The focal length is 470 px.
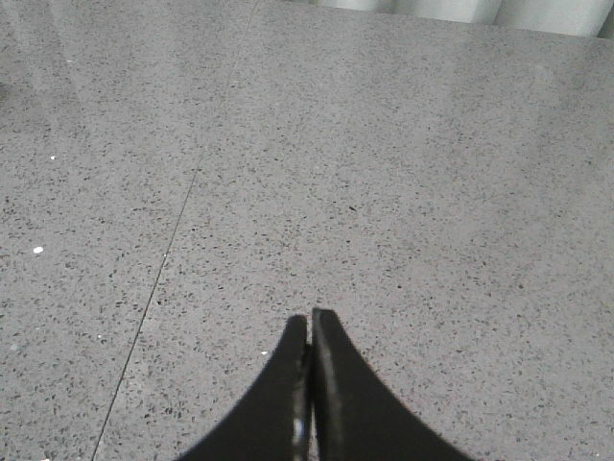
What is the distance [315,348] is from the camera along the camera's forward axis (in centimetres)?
9.4

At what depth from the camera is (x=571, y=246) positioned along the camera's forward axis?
1.148ft

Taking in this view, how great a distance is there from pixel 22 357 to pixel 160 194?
0.138 m

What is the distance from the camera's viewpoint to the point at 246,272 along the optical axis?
0.307m

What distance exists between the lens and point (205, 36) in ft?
1.701

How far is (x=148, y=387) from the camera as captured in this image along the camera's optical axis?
0.824 ft

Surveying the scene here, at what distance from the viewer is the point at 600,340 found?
29.7 cm

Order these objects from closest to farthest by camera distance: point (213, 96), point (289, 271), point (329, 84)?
1. point (289, 271)
2. point (213, 96)
3. point (329, 84)

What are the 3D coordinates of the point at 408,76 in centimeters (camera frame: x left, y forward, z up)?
(-11.0, 49.9, 15.0)

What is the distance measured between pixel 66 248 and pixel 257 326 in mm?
136

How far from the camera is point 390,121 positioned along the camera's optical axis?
44.1 centimetres

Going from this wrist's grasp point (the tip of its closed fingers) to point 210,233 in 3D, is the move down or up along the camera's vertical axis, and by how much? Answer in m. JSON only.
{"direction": "up", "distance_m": 0.022}

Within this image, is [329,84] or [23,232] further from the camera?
[329,84]

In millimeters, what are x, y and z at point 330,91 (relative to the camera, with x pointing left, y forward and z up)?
(-26, 466, 126)

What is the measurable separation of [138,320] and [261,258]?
85 millimetres

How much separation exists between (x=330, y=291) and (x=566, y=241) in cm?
18.7

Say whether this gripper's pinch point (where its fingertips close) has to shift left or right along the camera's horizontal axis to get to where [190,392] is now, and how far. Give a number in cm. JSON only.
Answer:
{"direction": "left", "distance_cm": 6.3}

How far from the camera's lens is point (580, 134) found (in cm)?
45.2

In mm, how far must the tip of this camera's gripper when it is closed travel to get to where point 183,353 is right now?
170

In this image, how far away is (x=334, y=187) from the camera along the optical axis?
0.370 metres

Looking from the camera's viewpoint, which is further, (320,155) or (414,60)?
(414,60)

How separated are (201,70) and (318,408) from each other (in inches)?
17.08

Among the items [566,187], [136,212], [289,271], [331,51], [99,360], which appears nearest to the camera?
[99,360]

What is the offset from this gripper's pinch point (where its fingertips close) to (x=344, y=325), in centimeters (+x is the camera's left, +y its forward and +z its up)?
(-2.2, 17.1, -3.2)

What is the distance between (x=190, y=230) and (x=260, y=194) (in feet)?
0.201

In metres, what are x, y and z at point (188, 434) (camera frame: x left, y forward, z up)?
(0.057, 0.237, -0.107)
